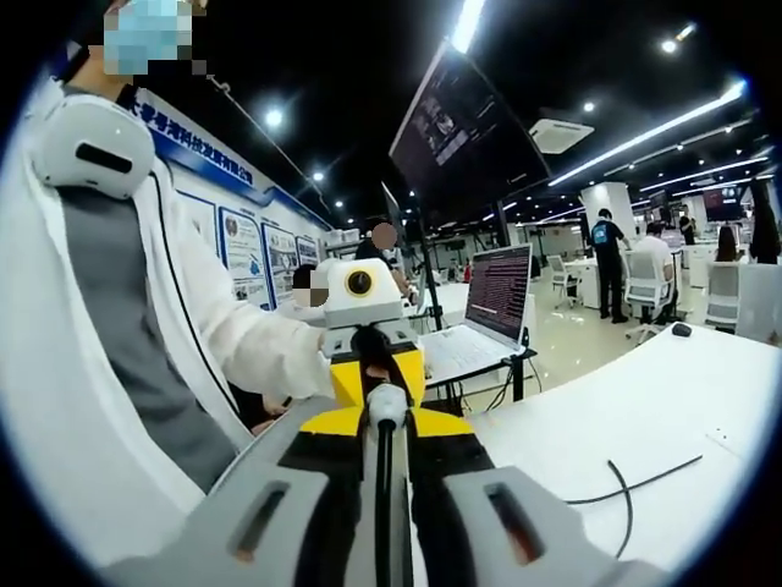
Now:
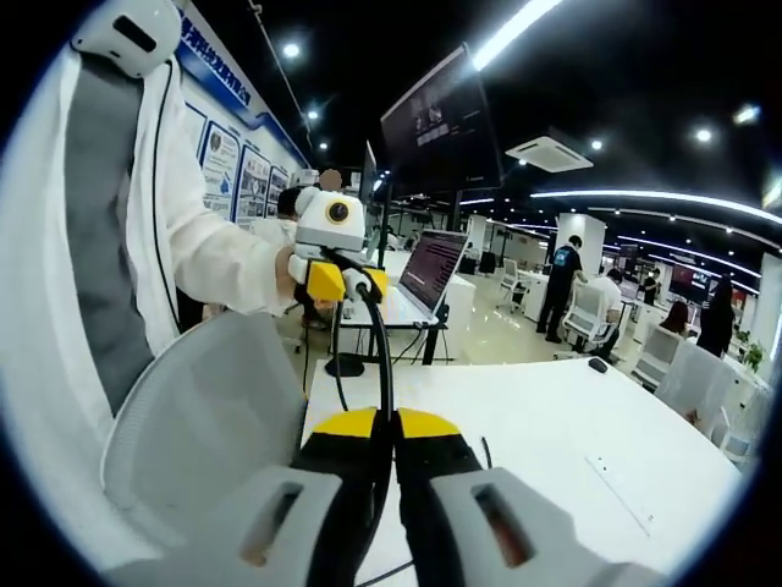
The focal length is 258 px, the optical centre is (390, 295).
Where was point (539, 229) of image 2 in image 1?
[567, 215]
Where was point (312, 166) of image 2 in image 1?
[335, 227]
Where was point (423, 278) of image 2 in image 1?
[492, 306]
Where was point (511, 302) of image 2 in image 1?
[567, 298]
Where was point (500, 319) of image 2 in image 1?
[562, 319]
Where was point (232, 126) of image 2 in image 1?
[244, 207]
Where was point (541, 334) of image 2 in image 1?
[607, 318]
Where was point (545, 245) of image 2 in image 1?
[578, 228]
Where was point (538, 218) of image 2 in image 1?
[562, 204]
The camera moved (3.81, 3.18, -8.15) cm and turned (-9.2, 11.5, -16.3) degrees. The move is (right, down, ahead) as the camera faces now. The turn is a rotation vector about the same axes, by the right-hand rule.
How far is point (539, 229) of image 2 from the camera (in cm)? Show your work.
In image 1: (567, 215)
Lens distortion: too large to triangulate
Depth ≈ 524.7 cm
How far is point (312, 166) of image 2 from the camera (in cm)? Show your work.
In image 1: (335, 227)
Lens distortion: too large to triangulate
Depth ≈ 454.8 cm
